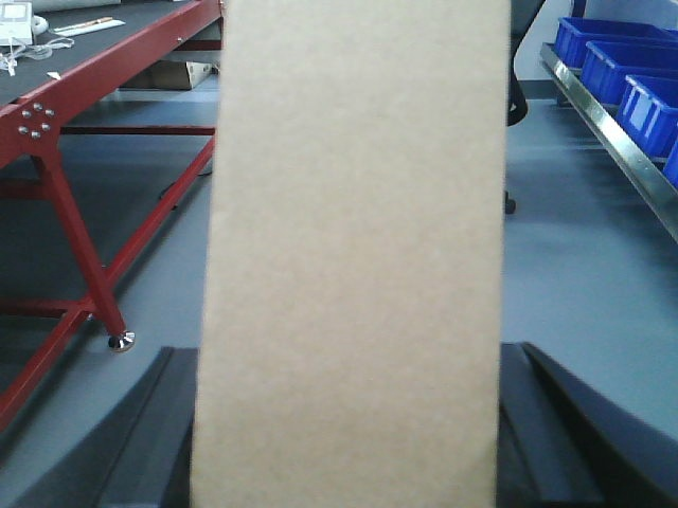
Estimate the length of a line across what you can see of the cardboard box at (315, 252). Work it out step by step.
True size ~ 4.6 cm
Edges: (208, 249), (501, 258)
Size in pixels = sqrt((501 - 208)**2 + (258 - 249)**2) = 293 px
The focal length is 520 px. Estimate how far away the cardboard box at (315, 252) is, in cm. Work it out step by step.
Distance = focal length * true size / size in pixels = 520 * 4.6 / 293 = 8.2 cm
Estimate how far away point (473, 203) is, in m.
0.082
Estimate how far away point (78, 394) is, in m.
1.209
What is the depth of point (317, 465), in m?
0.080
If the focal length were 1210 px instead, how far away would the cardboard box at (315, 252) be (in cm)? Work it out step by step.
Distance = focal length * true size / size in pixels = 1210 * 4.6 / 293 = 19.0 cm
